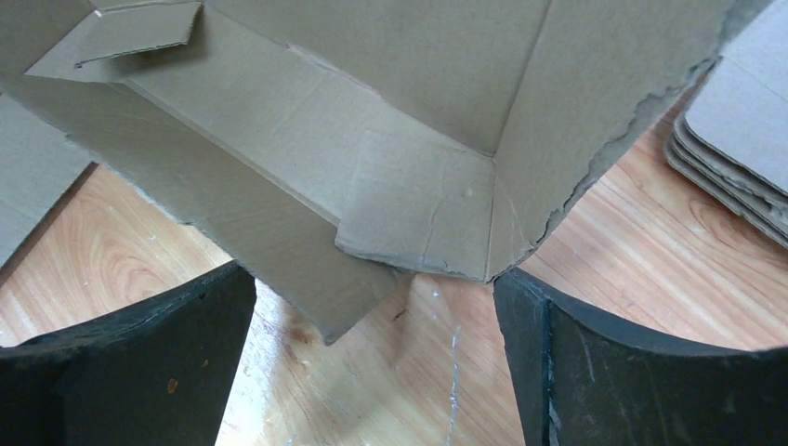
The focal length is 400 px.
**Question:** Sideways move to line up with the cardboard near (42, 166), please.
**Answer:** Left 17.1 cm

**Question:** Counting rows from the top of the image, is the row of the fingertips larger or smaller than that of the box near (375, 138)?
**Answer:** Larger

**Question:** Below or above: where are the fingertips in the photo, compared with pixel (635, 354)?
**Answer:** Above

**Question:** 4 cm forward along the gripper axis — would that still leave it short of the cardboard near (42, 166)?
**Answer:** Yes

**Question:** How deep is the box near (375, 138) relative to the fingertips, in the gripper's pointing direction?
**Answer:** 6.0 cm

